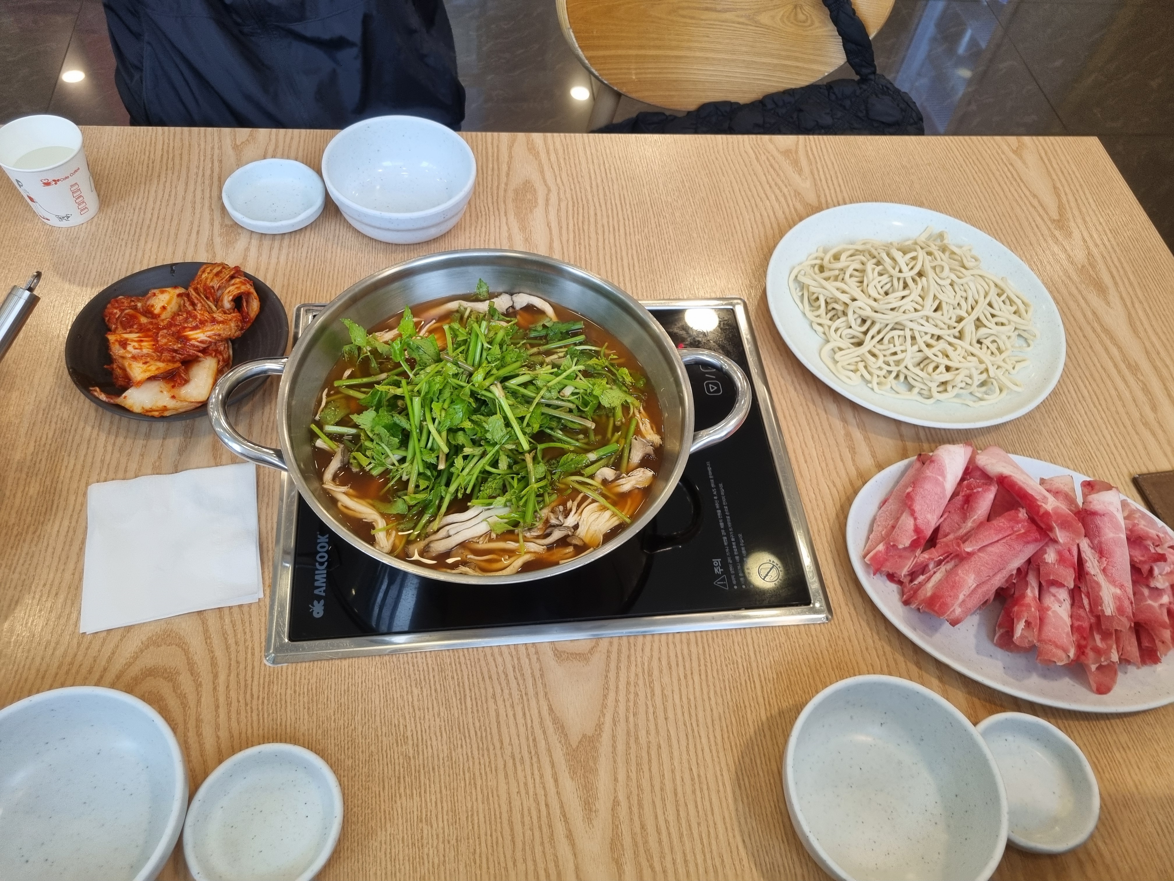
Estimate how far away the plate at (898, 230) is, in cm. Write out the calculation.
Endpoints: (773, 319), (1062, 319)
Physical span ≈ 27.7 cm
Span in the image = 1062 - 773 = 289 px
Focal length ≈ 880 px
Distance from the camera = focal length * physical span / span in the image = 880 * 27.7 / 289 = 84.3 cm
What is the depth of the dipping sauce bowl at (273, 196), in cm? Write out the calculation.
Endpoints: (221, 196), (325, 196)
Physical span ≈ 9.8 cm
Span in the image = 325 - 221 = 104 px
Distance from the camera = focal length * physical span / span in the image = 880 * 9.8 / 104 = 82.9 cm
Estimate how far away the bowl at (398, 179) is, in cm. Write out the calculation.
Endpoints: (321, 175), (476, 175)
Physical span ≈ 14.6 cm
Span in the image = 476 - 321 = 155 px
Distance from the camera = focal length * physical span / span in the image = 880 * 14.6 / 155 = 82.9 cm
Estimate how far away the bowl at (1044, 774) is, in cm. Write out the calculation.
Endpoints: (1021, 712), (1061, 852)
Physical span ≈ 10.1 cm
Span in the image = sqrt((1061 - 1021)^2 + (852 - 712)^2) = 146 px
Distance from the camera = focal length * physical span / span in the image = 880 * 10.1 / 146 = 60.9 cm
